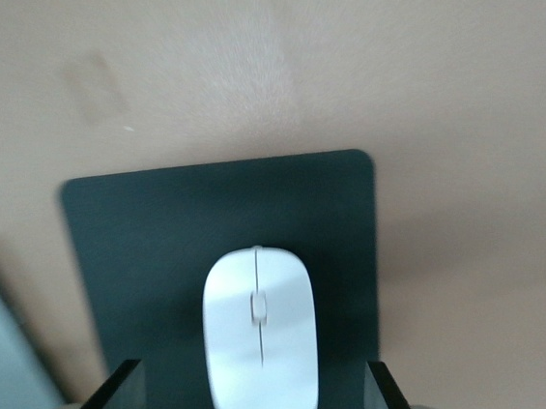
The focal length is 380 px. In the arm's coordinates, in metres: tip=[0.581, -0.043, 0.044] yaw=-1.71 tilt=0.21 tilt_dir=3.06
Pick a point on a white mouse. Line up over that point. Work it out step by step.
White mouse: at (260, 335)
Spot straight below the gripper: (258, 333)
Offset right in the image ~ 0.000 m
Offset up in the image ~ -0.002 m
Image right, in the arm's axes = (cos(yaw), sin(yaw)) = (cos(-1.71), sin(-1.71)) = (-0.139, -0.990)
Image up, in the arm's axes = (-sin(yaw), cos(yaw)) = (0.990, -0.139)
Move = offset right * image right + offset up * image up = 0.000 * (-0.139, -0.990) + (-0.002) * (0.990, -0.139) = (-0.002, 0.000) m
New position = tip + move = (0.581, -0.043) + (-0.002, 0.000) = (0.579, -0.043) m
Length of the move = sqrt((-0.002)**2 + 0.000**2) = 0.002 m
Already lined up (within 0.02 m)? 0.002 < 0.02, so yes
